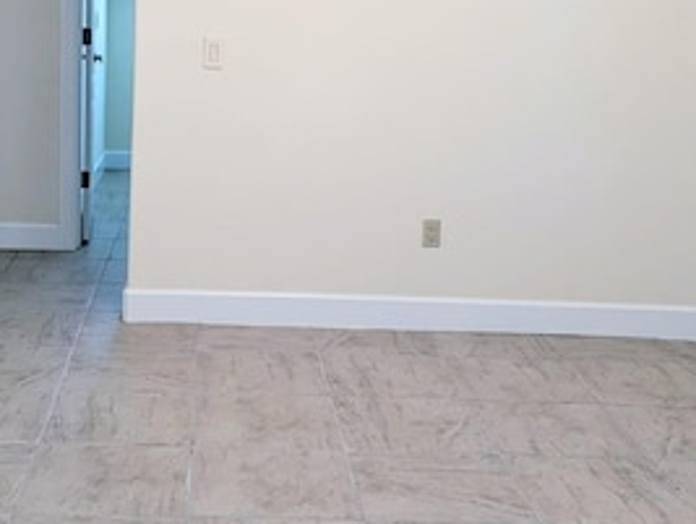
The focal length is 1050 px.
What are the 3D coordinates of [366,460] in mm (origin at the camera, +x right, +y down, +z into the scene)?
(40, 547, 3079)

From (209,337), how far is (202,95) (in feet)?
3.02

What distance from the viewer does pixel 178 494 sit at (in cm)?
278

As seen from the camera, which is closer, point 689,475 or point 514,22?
point 689,475

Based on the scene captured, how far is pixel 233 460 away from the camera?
9.85 ft

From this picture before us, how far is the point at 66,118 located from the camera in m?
5.06

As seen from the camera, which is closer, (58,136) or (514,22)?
(514,22)

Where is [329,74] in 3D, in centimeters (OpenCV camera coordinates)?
(-7, -72, 397)

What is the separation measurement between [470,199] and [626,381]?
0.86 metres

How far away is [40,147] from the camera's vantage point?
512 centimetres

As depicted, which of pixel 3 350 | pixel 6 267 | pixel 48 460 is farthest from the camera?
pixel 6 267

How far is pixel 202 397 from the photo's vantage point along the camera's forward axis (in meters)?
3.43

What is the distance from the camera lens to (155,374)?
3.60 metres

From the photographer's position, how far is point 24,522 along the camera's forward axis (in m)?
2.57

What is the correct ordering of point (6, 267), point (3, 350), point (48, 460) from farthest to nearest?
point (6, 267) > point (3, 350) > point (48, 460)

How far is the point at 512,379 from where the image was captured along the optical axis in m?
3.81

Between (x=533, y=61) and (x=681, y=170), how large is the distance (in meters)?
0.72

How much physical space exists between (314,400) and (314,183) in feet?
3.13

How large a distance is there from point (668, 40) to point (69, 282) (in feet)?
8.83

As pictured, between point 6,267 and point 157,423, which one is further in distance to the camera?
point 6,267

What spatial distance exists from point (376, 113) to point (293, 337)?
913 mm

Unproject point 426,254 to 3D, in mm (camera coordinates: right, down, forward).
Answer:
(294, -39, 4199)

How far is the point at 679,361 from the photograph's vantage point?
13.5 feet
